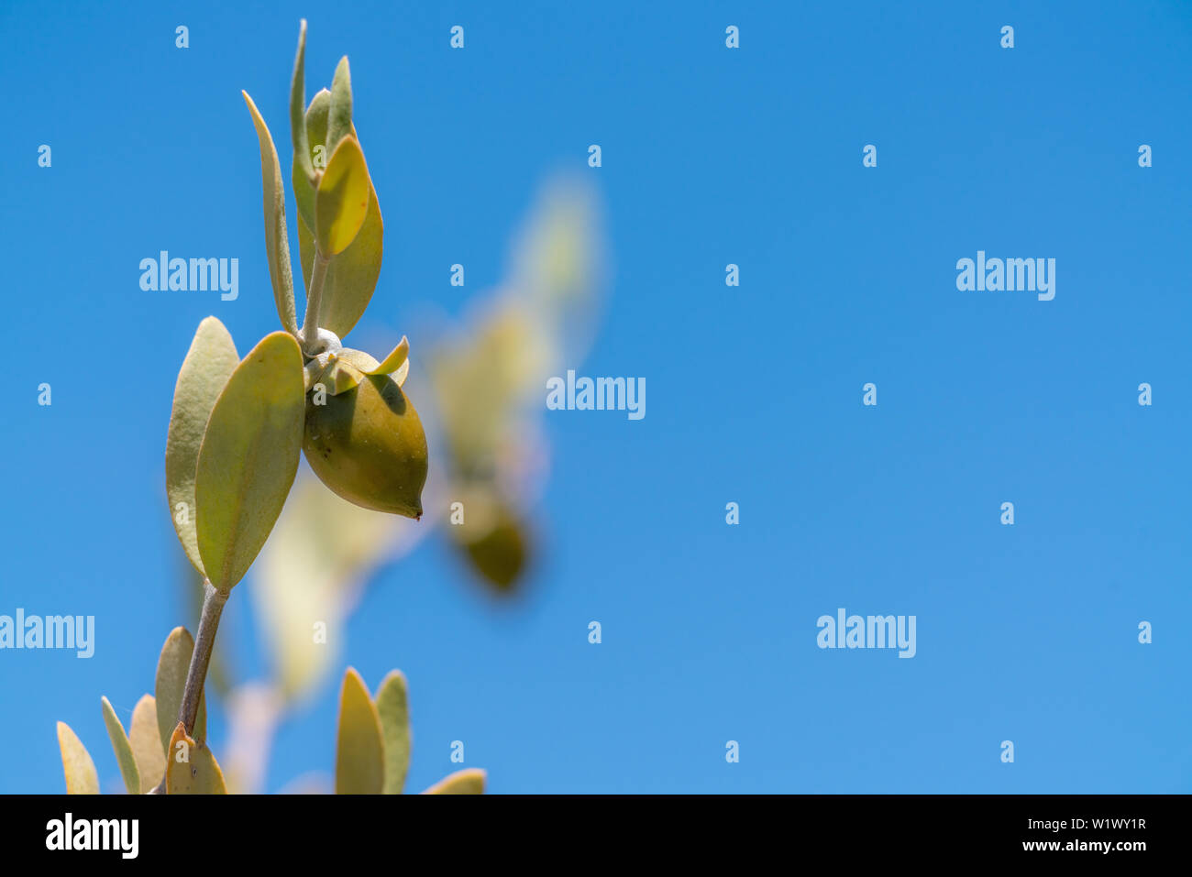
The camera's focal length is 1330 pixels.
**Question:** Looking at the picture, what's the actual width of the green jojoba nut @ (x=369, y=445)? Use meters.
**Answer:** 0.013 m

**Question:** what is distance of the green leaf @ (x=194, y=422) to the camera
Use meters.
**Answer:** 0.153 m

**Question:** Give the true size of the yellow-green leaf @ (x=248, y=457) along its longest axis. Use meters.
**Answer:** 0.028 m

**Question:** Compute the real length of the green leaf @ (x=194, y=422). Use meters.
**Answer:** 0.029 m

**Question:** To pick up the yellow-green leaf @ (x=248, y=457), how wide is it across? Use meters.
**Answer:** 0.010 m

